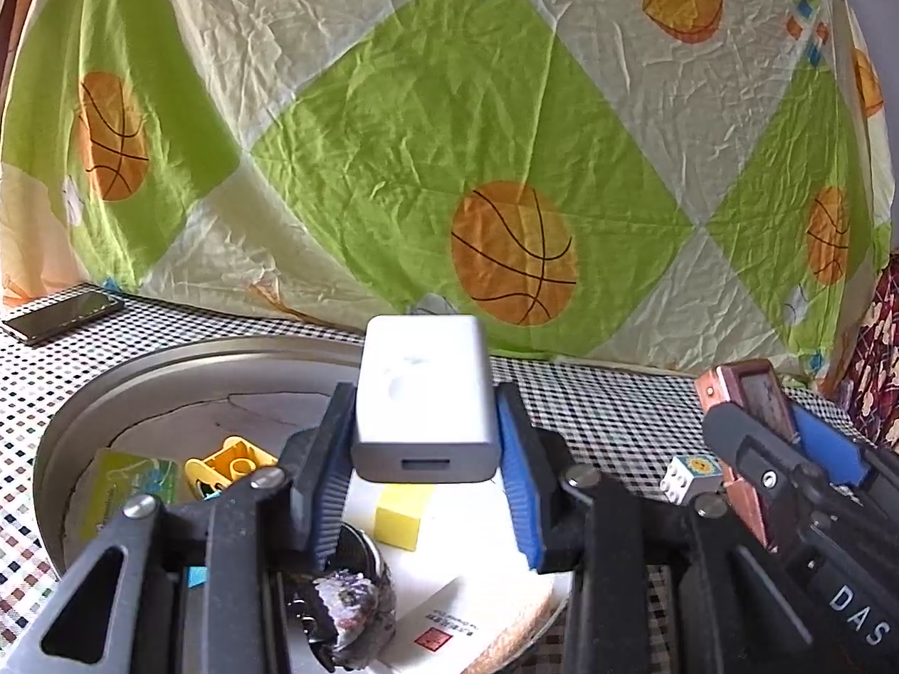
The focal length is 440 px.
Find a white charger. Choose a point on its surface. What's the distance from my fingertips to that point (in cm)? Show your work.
Where the fingertips would meet: pixel (424, 398), depth ≈ 13.1 cm
White charger: pixel (423, 400), depth ≈ 10.8 cm
Forward = object depth - fingertip depth = 10.8 - 13.1 = -2.3 cm
Right of the fingertips ≈ 0.0 cm
Down from the fingertips ≈ -0.5 cm
Total distance = √(forward² + right² + down²) = √((-2.3)² + 0.0² + (-0.5)²) = 2.4 cm
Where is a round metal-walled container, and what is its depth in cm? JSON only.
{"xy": [174, 403], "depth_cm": 26.0}
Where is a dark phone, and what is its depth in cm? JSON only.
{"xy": [72, 307], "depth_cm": 39.1}
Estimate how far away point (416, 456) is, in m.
0.101
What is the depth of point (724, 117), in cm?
44.1
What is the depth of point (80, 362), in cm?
30.4
